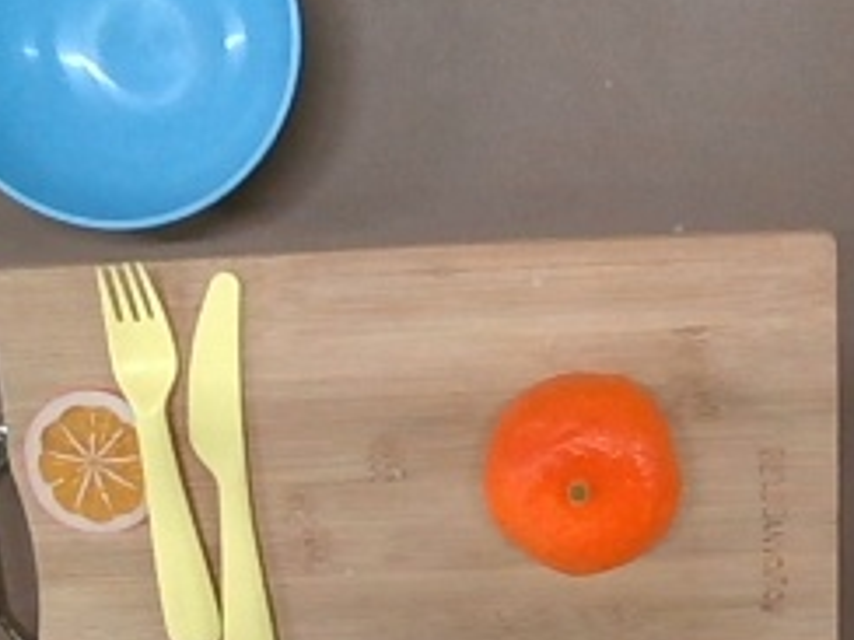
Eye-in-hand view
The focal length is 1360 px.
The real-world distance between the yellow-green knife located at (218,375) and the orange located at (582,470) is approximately 15.5 centimetres.
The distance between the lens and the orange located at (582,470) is 48.0 centimetres.
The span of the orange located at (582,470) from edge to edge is 7.1 centimetres.
